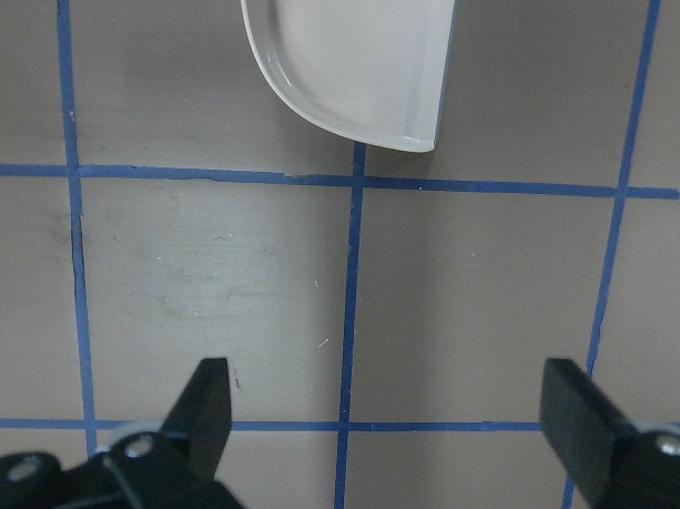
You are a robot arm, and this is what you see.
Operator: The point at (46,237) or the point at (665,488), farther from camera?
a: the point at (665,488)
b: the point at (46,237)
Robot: b
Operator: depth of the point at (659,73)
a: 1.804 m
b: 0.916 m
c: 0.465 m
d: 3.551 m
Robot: c
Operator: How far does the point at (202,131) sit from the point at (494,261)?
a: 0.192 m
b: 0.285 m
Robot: b
